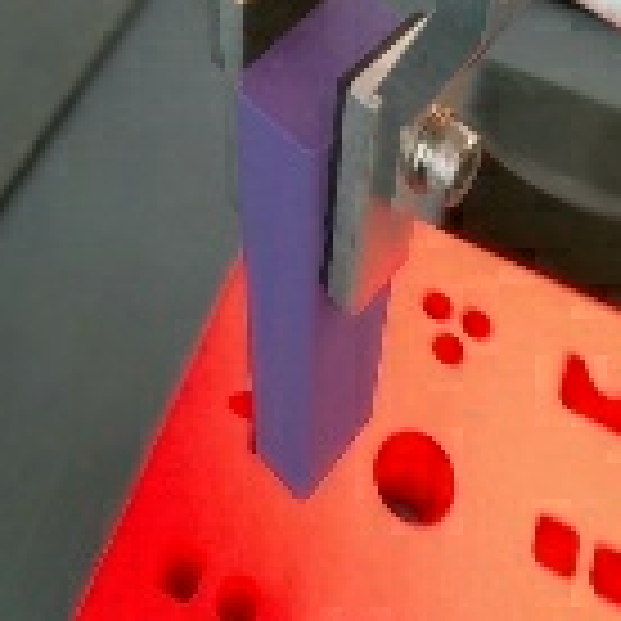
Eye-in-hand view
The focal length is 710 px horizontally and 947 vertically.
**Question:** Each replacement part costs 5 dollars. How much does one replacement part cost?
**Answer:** 5 dollars

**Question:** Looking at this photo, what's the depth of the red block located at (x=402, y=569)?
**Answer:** Roughly 28.5cm

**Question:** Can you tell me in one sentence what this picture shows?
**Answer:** A gripper with metal jaws holds a long purple block upright over a red-orange board with holes of various shapes.

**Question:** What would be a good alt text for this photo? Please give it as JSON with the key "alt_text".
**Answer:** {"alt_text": "Metal gripper jaws holding a purple bar above a red board with round and shaped holes"}

